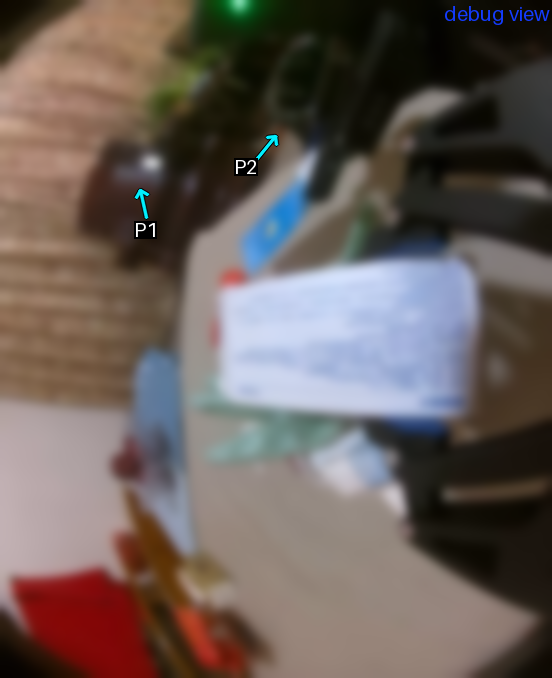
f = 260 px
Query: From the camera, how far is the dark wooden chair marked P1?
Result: 137.2 cm.
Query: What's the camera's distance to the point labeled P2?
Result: 120.2 cm.
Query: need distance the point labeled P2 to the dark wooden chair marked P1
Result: 94.4 cm.
